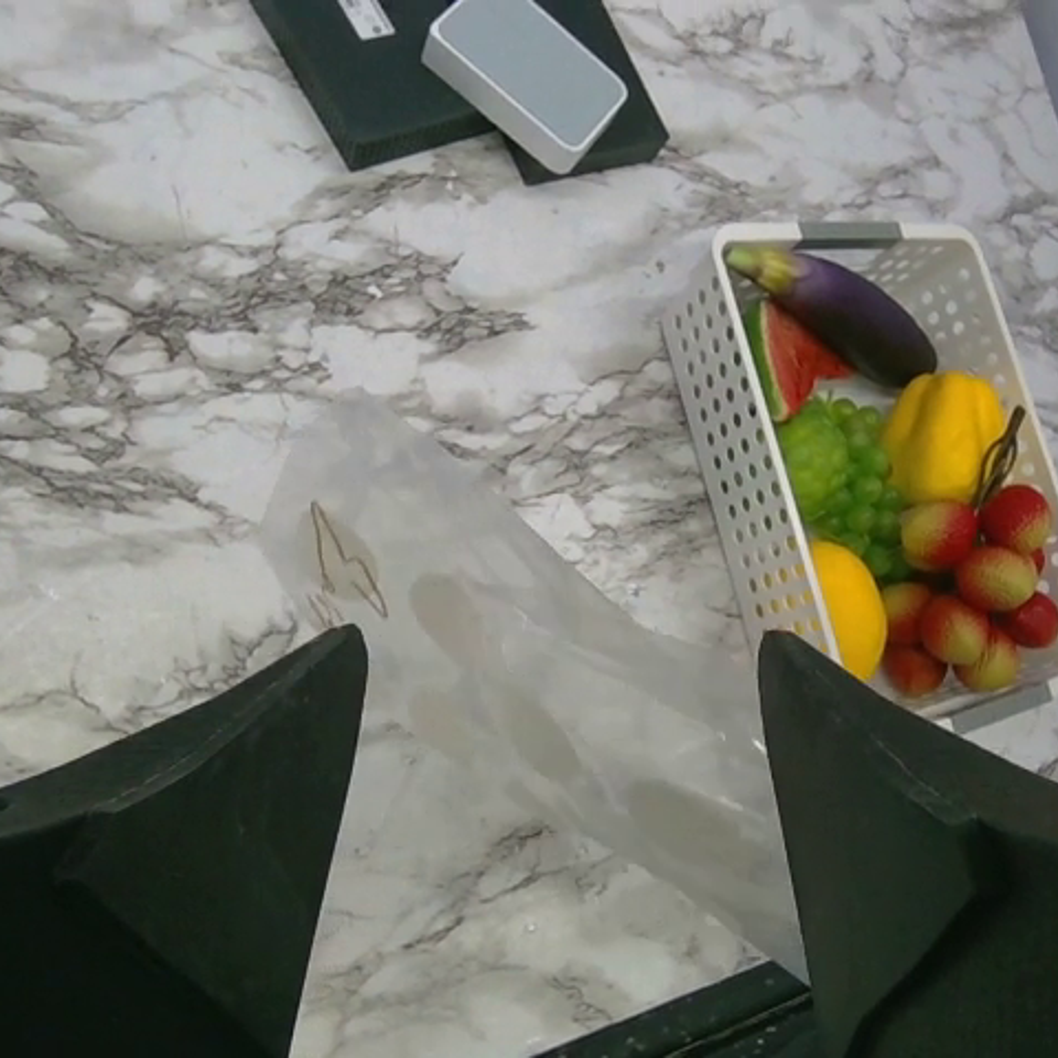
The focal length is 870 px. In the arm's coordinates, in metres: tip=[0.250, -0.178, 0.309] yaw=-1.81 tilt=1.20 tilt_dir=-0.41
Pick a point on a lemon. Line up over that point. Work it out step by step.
Lemon: pixel (845, 578)
Where the gripper would land: (333, 744)
Error right in the picture: about 0.253 m
Error up in the picture: about 0.089 m
Picture right, in the arm's axes = (cos(yaw), sin(yaw)) = (cos(-1.81), sin(-1.81)) = (-0.237, -0.972)
Picture up, in the arm's axes = (-sin(yaw), cos(yaw)) = (0.972, -0.237)
Move = error right * picture right + error up * picture up = 0.253 * (-0.237, -0.972) + 0.089 * (0.972, -0.237) = (0.027, -0.267) m
New position = tip + move = (0.250, -0.178) + (0.027, -0.267) = (0.277, -0.445) m
Distance to move = sqrt(0.027^2 + (-0.267)^2) = 0.268 m
Lined up before moving (within 0.02 m)? 0.268 >= 0.02, so no
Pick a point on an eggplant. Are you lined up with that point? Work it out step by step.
Eggplant: pixel (849, 314)
Where the gripper would land: (333, 744)
Error right in the picture: about 0.261 m
Error up in the picture: about 0.247 m
Picture right, in the arm's axes = (cos(yaw), sin(yaw)) = (cos(-1.81), sin(-1.81)) = (-0.237, -0.972)
Picture up, in the arm's axes = (-sin(yaw), cos(yaw)) = (0.972, -0.237)
Move = error right * picture right + error up * picture up = 0.261 * (-0.237, -0.972) + 0.247 * (0.972, -0.237) = (0.178, -0.312) m
New position = tip + move = (0.250, -0.178) + (0.178, -0.312) = (0.428, -0.490) m
Distance to move = sqrt(0.178^2 + (-0.312)^2) = 0.359 m
Lined up (within 0.02 m)? 0.359 >= 0.02, so no
